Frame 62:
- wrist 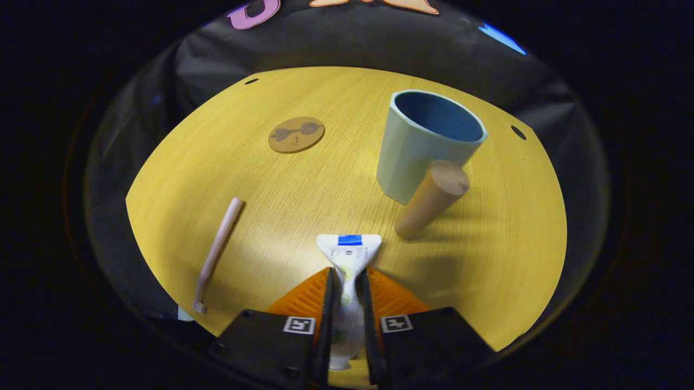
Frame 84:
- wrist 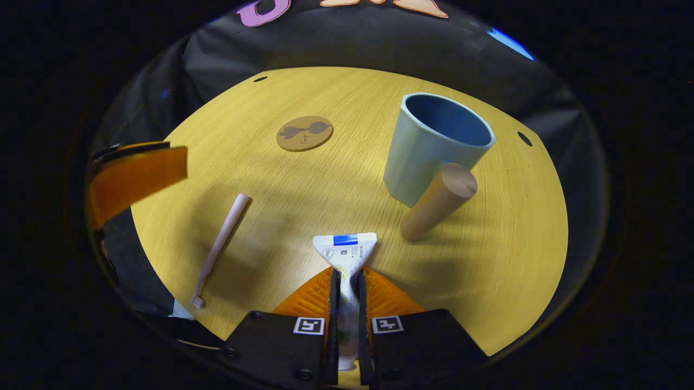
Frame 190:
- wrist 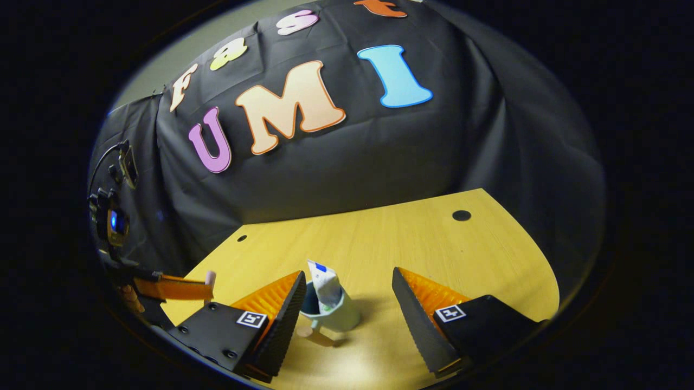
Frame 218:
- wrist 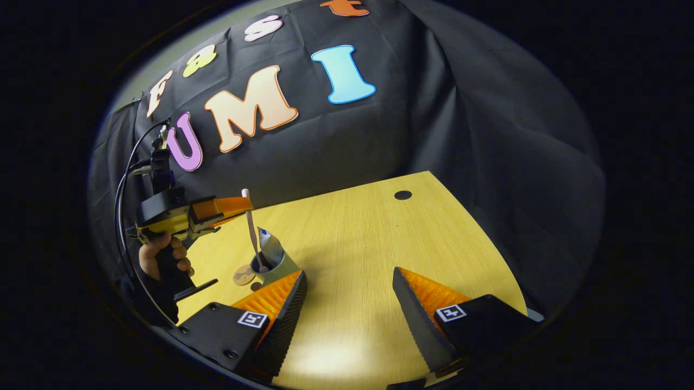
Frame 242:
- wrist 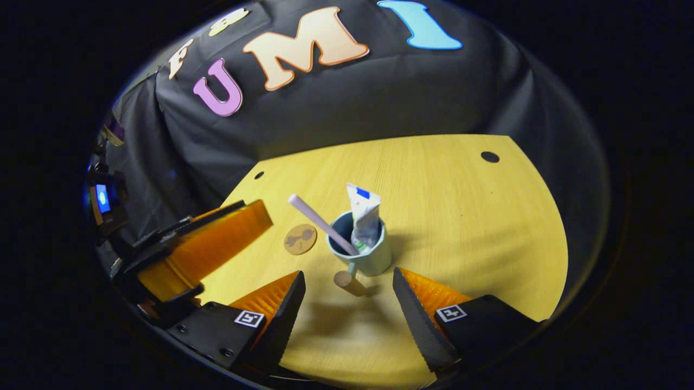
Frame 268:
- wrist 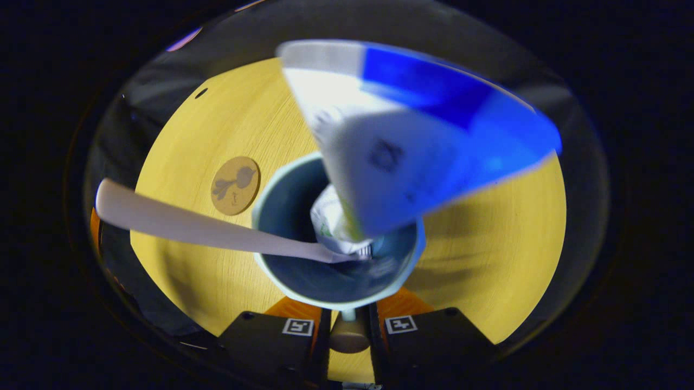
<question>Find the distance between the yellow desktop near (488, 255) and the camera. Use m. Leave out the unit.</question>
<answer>0.142</answer>
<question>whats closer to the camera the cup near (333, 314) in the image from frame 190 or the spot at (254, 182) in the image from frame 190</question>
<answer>cup near (333, 314) in the image from frame 190</answer>
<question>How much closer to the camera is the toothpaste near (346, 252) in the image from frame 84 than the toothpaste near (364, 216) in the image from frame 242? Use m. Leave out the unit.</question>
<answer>0.037</answer>
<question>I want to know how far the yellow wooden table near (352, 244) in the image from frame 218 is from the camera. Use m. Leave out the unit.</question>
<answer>0.363</answer>
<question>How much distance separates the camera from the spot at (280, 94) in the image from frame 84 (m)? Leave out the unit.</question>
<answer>0.324</answer>
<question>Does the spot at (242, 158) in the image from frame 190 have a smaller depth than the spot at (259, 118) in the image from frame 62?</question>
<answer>No.</answer>
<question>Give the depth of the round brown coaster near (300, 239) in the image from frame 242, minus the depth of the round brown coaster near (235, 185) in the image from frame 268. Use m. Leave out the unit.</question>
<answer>0.164</answer>
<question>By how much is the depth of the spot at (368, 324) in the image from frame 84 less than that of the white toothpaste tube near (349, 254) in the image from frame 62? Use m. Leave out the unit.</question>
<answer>0.079</answer>
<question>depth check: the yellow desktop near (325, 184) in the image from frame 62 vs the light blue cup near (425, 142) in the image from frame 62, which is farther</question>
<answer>yellow desktop</answer>
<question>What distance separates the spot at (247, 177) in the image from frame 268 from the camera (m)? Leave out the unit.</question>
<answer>0.183</answer>
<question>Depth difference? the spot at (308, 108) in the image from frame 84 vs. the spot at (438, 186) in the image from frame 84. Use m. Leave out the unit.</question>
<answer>0.195</answer>
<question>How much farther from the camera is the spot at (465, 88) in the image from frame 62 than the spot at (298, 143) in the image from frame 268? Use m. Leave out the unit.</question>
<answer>0.151</answer>
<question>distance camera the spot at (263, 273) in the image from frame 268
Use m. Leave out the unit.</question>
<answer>0.161</answer>
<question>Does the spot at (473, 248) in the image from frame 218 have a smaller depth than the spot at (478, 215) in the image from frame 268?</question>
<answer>No.</answer>
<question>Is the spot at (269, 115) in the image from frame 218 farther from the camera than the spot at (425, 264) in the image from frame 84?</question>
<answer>Yes.</answer>
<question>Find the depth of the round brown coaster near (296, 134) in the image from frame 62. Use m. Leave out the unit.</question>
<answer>0.237</answer>
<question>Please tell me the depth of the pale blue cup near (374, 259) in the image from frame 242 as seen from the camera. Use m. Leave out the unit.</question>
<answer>0.197</answer>
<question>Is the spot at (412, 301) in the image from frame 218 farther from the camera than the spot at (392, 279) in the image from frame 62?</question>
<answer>No.</answer>
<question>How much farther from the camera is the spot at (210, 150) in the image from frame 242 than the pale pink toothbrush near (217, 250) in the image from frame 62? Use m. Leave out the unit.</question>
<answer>0.527</answer>
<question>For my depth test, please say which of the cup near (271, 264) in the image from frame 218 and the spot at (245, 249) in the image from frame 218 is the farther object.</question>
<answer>spot at (245, 249) in the image from frame 218</answer>
